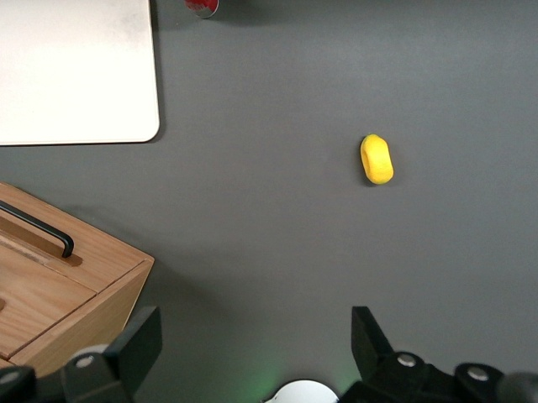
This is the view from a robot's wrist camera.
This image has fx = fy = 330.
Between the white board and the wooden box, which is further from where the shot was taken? the white board
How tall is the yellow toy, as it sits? It stands 0.054 meters high.
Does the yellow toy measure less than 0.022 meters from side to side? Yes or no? no
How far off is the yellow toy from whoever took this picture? Close to 0.523 meters.
